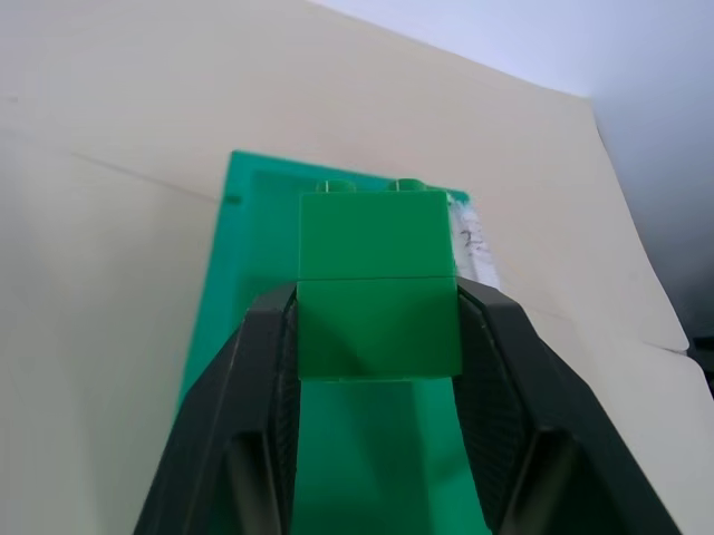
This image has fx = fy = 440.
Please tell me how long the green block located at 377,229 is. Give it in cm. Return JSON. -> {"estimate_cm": 3.0}
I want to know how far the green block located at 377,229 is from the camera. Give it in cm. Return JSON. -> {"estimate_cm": 8.8}
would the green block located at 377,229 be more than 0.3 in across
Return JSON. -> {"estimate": true}
